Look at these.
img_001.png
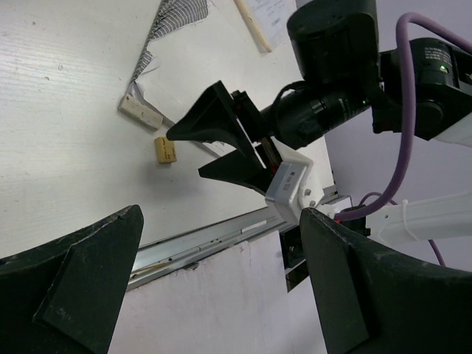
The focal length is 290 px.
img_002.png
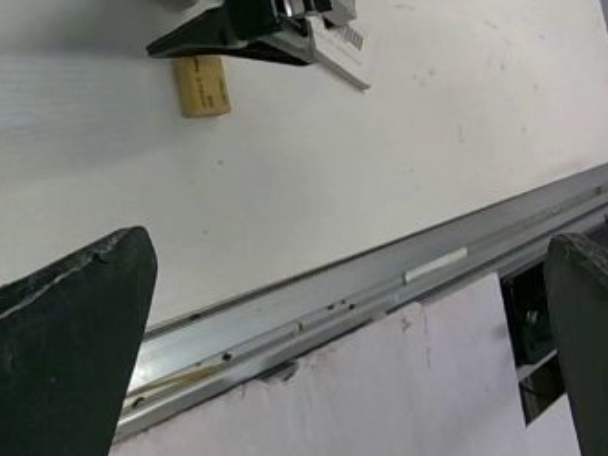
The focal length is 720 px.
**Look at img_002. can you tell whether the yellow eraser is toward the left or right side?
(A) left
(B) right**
(A)

